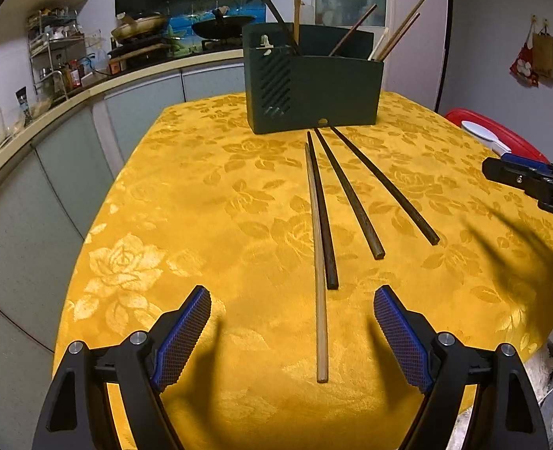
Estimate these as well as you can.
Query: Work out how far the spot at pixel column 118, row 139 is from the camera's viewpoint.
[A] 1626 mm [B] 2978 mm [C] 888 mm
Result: C
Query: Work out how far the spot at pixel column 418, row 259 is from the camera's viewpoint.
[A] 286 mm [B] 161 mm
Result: B
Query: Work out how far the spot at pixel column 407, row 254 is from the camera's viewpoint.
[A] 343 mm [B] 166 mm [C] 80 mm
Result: B
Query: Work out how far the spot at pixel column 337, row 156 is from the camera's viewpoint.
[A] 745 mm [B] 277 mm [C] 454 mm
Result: B
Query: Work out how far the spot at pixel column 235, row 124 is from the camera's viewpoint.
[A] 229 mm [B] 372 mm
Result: B
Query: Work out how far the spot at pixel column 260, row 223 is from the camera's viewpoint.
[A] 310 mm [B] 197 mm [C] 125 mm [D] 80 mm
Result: B
